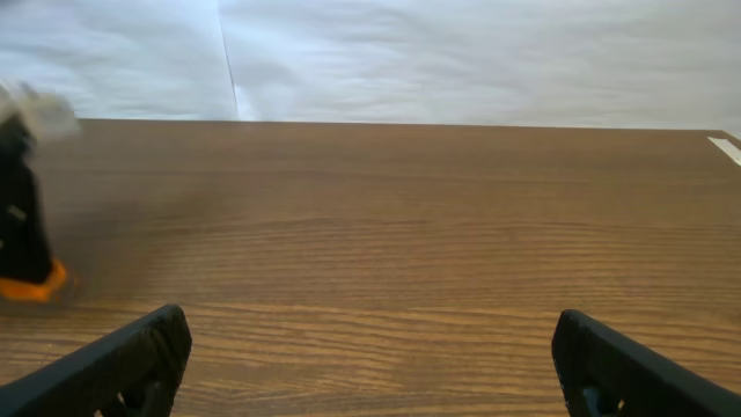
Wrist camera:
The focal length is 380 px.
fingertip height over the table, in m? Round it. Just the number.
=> 0.17
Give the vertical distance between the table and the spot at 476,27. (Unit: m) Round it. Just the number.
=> 0.14
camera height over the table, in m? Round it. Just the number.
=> 0.25
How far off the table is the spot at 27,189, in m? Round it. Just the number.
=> 0.13
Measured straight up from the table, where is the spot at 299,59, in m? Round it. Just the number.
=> 0.10
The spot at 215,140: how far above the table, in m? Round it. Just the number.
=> 0.00
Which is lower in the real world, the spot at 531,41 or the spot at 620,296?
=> spot at 620,296
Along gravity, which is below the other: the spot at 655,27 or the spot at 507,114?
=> spot at 507,114
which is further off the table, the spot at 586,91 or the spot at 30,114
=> spot at 30,114
